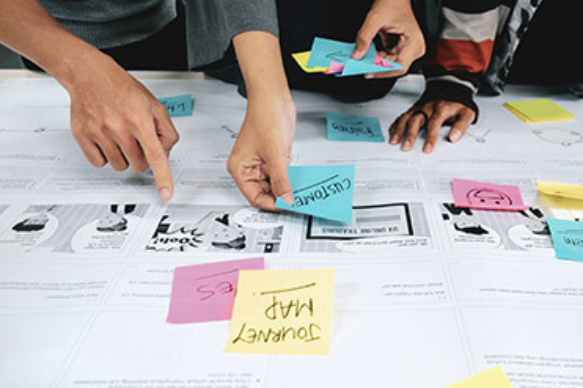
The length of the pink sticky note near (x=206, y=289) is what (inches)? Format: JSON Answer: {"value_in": 3.2}
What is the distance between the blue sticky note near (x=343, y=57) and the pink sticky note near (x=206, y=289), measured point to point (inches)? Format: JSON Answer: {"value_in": 11.2}
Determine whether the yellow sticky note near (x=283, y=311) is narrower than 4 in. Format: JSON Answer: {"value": true}
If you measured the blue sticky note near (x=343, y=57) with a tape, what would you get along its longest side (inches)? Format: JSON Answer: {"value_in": 3.7}
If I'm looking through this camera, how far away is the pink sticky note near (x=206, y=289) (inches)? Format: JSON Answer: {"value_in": 19.1}
